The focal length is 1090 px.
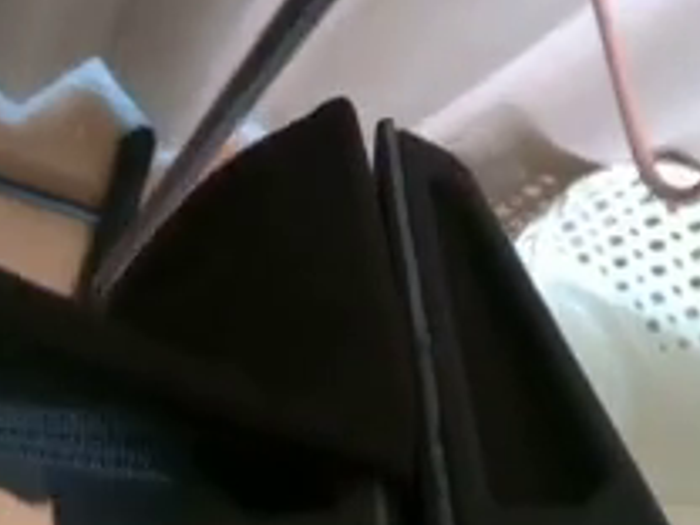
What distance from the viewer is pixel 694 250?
1278mm

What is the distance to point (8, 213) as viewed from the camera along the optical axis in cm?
120.3

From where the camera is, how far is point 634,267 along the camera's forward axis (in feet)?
4.41

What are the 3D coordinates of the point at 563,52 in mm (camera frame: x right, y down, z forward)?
(180, -179, 933)

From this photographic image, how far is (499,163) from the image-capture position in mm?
1201

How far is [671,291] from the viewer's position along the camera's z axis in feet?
4.39

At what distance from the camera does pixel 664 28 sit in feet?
2.96

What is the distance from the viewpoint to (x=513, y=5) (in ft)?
2.87

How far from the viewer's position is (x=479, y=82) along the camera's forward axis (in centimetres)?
96.1

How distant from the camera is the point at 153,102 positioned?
119.7 cm

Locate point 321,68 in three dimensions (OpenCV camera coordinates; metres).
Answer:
(-0.029, -0.202, 1.134)

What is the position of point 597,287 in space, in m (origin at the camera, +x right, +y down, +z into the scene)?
(0.308, 0.029, 1.398)
